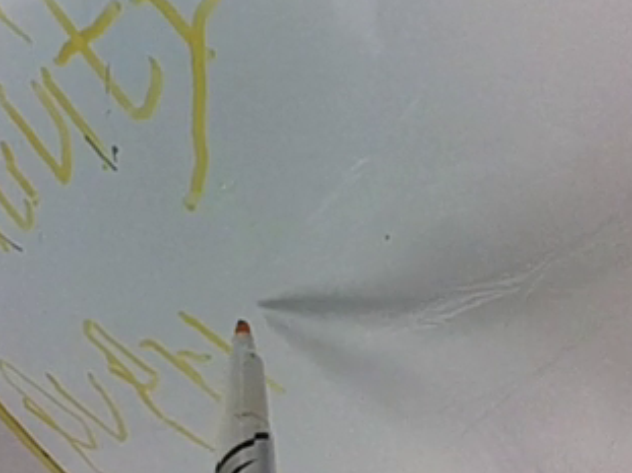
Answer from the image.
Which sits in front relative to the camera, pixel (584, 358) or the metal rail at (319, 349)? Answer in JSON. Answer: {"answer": null}
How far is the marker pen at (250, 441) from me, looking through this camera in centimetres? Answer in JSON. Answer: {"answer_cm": 11}
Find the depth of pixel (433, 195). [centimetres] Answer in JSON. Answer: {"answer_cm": 13}
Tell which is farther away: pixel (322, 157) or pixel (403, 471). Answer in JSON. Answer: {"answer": "pixel (403, 471)"}
